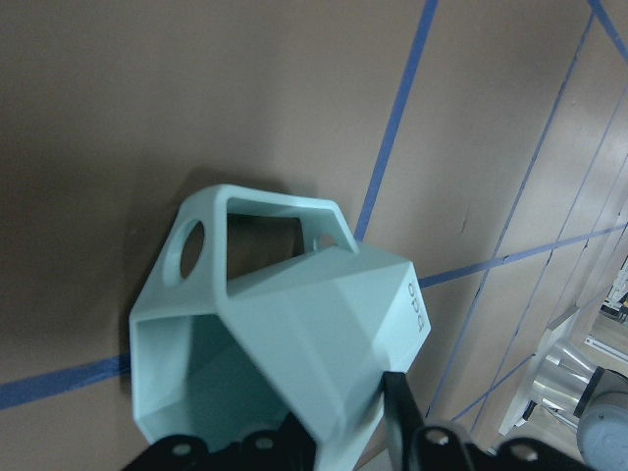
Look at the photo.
which is deeper the point at column 347, row 152 or the point at column 292, row 307 the point at column 347, row 152
farther from camera: the point at column 139, row 333 or the point at column 331, row 183? The point at column 331, row 183.
Does the gap between the lens and the point at column 120, row 302 exceed 7 cm? yes
